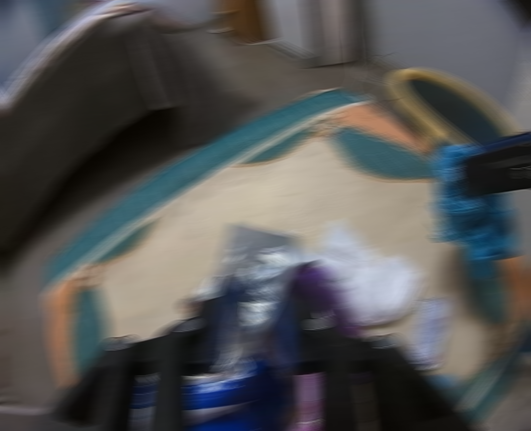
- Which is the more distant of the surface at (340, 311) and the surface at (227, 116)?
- The surface at (227, 116)
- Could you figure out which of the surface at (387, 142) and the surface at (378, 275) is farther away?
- The surface at (387, 142)
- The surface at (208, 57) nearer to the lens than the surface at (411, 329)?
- No
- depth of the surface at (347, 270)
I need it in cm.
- 15.9 centimeters
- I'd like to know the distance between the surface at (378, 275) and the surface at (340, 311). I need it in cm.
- 5.0 centimeters
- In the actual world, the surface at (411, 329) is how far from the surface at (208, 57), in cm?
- 154.1 centimeters
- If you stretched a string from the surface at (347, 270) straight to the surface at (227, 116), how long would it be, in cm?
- 68.2 centimeters
